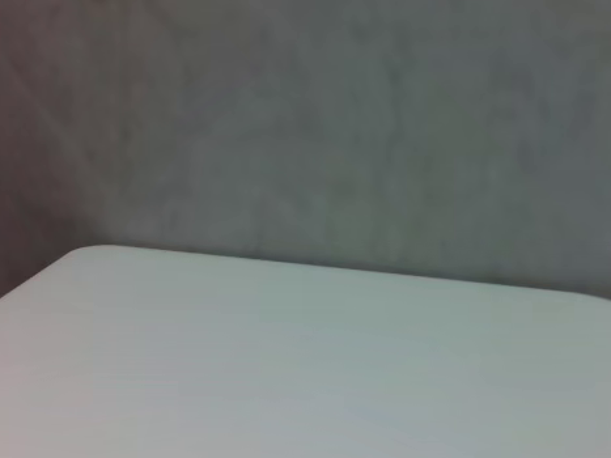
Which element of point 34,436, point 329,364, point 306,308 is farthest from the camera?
point 306,308

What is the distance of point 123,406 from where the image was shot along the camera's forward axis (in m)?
0.38

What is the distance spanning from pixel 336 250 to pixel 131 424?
0.836ft

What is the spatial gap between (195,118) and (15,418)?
0.868ft

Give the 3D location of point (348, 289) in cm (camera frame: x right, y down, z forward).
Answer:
(3.0, 4.2, 54.5)

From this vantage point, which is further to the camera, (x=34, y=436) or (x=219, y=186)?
(x=219, y=186)

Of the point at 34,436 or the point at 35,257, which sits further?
the point at 35,257

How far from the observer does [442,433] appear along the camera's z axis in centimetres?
36.9

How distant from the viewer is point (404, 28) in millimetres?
525

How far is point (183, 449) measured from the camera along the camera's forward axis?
347 mm

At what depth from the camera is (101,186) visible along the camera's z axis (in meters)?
0.60

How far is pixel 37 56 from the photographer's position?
1.862 ft

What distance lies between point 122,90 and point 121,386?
0.807 feet

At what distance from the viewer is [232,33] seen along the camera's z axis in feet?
1.78

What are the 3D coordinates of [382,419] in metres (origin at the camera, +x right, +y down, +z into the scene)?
(0.037, 0.091, 0.380)

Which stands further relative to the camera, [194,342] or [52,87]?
[52,87]

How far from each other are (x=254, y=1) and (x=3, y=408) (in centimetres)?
30.1

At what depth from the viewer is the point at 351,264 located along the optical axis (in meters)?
0.59

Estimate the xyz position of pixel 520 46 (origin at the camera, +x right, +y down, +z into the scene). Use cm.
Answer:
(14.1, -12.0, 51.9)

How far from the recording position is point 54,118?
1.910 feet

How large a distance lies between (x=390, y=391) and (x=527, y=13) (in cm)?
26.6

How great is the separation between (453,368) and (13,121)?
36.3 cm

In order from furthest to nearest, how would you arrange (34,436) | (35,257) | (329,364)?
(35,257), (329,364), (34,436)
